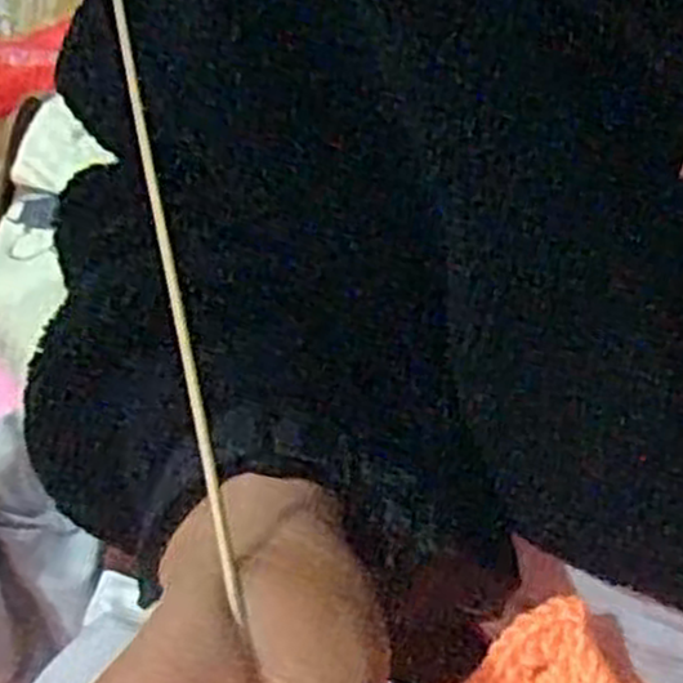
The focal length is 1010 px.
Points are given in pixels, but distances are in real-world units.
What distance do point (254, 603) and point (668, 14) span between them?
237 mm

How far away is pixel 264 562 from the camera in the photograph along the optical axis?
8.69 inches

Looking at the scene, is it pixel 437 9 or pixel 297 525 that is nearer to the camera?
pixel 297 525

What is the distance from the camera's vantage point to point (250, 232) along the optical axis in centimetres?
30.3

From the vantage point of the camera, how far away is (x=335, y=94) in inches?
12.56

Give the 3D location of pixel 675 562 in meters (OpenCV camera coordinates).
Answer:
(0.105, 0.069, 0.303)

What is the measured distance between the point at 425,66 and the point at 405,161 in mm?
31

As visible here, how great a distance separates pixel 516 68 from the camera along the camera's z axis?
33.2 centimetres

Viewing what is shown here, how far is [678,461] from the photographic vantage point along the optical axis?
0.316 m

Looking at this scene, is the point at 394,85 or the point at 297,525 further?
the point at 394,85

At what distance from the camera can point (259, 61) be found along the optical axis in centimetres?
30.9

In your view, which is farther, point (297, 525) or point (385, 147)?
point (385, 147)

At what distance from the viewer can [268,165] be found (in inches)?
12.11

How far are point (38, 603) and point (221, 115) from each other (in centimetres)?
23.2

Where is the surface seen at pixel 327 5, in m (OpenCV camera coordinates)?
(-0.003, -0.103, 0.318)

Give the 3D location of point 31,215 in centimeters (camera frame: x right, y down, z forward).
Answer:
(-17.3, -7.1, 61.2)

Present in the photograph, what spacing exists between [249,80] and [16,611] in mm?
244

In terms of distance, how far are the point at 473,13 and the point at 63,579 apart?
27.9 centimetres

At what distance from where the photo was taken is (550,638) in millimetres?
271

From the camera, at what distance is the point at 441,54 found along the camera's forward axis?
1.076 feet

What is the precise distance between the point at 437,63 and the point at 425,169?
3.4cm
